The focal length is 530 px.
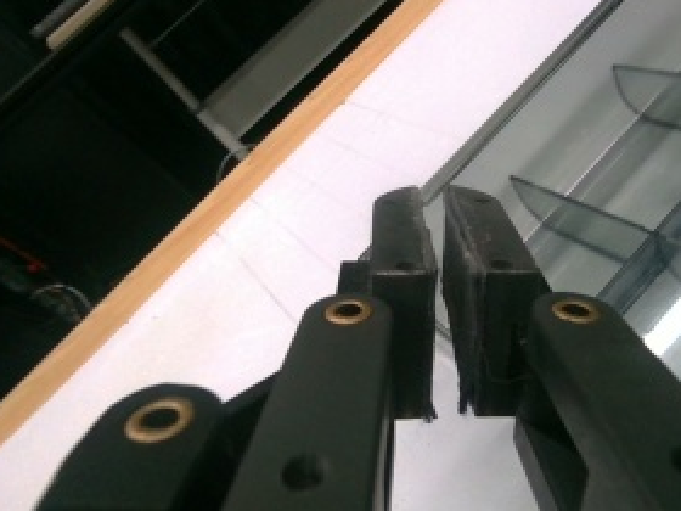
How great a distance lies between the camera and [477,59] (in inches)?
11.63

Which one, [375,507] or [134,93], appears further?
[134,93]

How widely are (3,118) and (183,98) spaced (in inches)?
26.18

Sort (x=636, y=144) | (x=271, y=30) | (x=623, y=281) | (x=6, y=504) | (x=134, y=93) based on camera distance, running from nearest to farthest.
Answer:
(x=623, y=281) < (x=636, y=144) < (x=6, y=504) < (x=134, y=93) < (x=271, y=30)

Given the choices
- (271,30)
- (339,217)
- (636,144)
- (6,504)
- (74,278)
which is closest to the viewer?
(636,144)

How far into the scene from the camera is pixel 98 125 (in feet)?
4.785

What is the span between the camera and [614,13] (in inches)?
7.07

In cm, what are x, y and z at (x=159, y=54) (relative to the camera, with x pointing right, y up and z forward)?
(-47.3, 53.2, 148.0)

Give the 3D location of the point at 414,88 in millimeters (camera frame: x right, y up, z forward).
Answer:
(45, 100, 317)

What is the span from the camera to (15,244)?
1.788 metres

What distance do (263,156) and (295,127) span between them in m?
0.034

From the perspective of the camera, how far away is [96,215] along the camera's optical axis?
1683 millimetres

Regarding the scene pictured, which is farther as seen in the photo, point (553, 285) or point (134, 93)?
point (134, 93)

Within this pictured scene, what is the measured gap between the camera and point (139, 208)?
165.3 centimetres

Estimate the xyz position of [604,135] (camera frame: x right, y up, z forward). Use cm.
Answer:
(10.4, 4.7, 19.7)

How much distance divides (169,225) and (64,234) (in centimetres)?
33.1

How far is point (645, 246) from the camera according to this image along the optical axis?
138 mm

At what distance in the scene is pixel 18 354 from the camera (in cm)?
131.6

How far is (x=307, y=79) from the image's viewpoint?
5.604 ft

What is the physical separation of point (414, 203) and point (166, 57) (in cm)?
153.9

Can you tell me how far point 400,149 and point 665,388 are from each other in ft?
0.789

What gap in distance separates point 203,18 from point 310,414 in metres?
1.641

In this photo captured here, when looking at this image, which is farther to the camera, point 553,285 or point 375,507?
point 553,285
